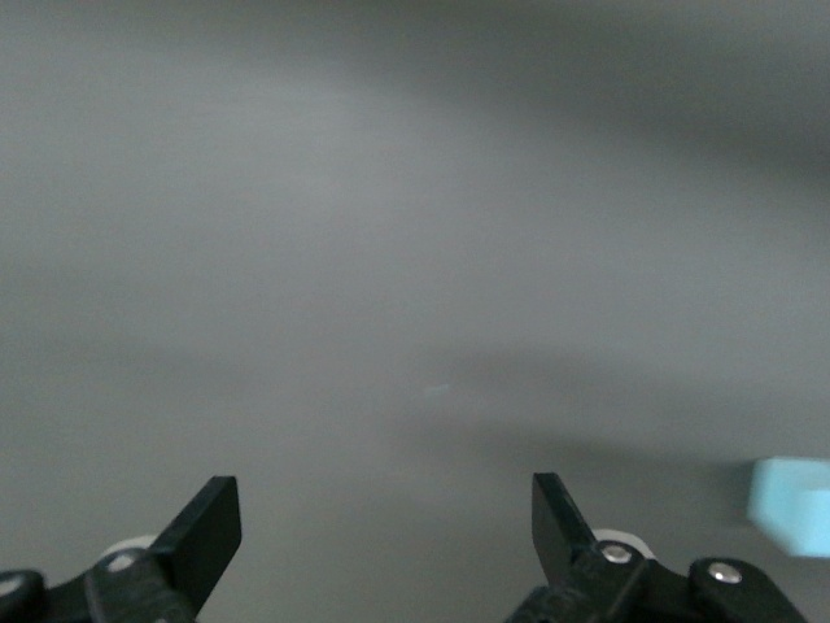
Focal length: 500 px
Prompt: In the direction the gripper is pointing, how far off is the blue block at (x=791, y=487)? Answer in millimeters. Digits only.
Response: 269

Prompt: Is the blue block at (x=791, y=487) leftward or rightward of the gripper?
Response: right

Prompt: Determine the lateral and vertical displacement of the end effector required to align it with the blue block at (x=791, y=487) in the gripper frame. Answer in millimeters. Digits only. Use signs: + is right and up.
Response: [340, -112]

